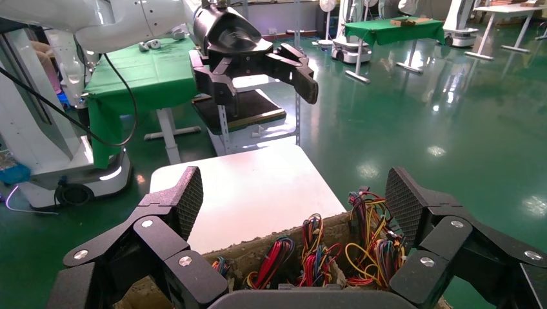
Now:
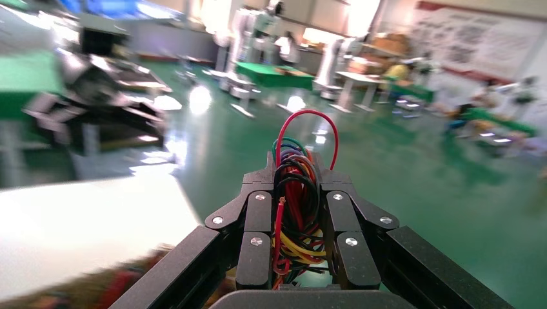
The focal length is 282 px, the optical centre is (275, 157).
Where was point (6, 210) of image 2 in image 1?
[170, 183]
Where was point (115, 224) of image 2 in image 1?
[252, 195]
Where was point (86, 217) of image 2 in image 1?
[227, 188]
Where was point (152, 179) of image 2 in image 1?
[279, 151]
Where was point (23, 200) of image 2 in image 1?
[180, 174]
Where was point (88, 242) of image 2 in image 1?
[232, 211]
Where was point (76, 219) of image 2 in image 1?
[220, 190]
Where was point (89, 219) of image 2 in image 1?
[230, 190]
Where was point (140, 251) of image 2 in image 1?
[278, 220]
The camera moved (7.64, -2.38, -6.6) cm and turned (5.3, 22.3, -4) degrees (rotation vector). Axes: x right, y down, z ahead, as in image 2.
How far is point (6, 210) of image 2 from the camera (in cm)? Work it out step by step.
In image 1: (170, 183)
Lens distortion: small
With the camera's turn undone = (170, 183) rotated by (-5.3, -22.3, 4) degrees = (8, 207)
Shift in y = 207 - 210 = -3 px, too small to triangulate
Estimated depth ~ 84.9 cm
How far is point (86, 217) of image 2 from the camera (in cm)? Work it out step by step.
In image 1: (227, 188)
Lens distortion: small
With the camera's turn undone = (227, 188) rotated by (-5.3, -22.3, 4) degrees = (93, 214)
Shift in x = 93 - 86 = 7 px, too small to triangulate
Estimated depth ~ 89.3 cm
